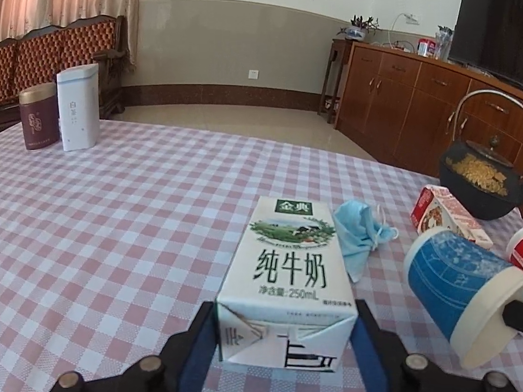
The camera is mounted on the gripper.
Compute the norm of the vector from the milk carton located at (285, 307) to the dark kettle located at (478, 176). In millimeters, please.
363
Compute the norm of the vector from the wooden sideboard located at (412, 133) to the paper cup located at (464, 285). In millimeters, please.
1607
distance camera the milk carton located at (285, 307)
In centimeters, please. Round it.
11
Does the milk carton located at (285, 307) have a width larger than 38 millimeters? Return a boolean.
true
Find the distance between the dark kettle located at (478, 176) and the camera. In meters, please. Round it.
0.33
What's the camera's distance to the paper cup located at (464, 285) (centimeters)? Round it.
13
